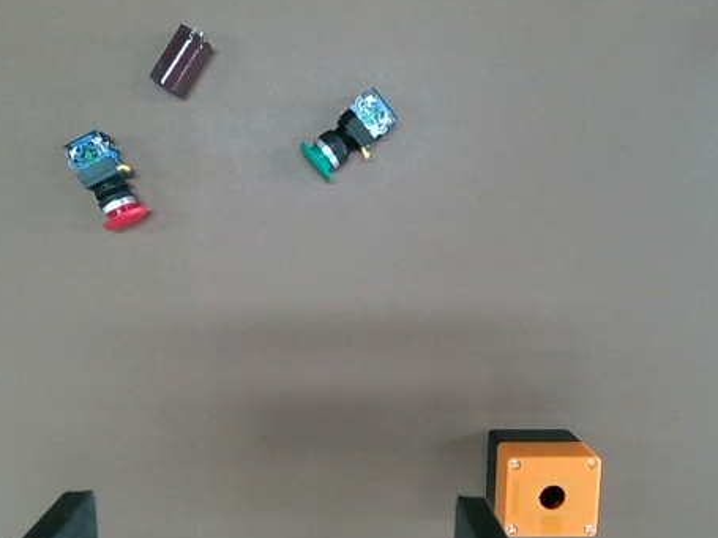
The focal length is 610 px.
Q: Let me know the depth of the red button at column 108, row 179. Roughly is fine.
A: 502 mm
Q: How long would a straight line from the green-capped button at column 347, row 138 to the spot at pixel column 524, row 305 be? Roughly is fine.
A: 216 mm
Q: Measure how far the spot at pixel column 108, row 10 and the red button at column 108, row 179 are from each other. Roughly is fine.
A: 144 mm
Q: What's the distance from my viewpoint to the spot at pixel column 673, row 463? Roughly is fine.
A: 579 mm
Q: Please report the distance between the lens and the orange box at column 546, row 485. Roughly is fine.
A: 511 mm
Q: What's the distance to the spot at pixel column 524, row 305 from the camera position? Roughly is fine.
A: 554 mm
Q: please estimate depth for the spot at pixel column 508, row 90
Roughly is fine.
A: 531 mm
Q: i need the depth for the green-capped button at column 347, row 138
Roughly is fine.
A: 512 mm
